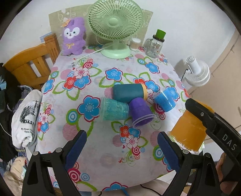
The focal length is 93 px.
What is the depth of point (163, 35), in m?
0.357
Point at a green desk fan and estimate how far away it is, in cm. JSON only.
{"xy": [115, 28], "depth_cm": 25.9}
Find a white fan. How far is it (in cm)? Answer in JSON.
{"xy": [197, 74], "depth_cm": 57.3}
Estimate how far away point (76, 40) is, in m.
0.347
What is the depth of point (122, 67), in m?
0.411
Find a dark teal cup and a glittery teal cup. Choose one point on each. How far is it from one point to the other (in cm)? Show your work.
Dark teal cup: pixel (128, 92), depth ≈ 29.0 cm
Glittery teal cup: pixel (114, 110), depth ≈ 24.8 cm
Gap across the image ≈ 6.7 cm
Depth gap = 29.0 - 24.8 = 4.2 cm
Distance = √(gap across the image² + depth gap²) = √(6.7² + 4.2²) = 7.9 cm
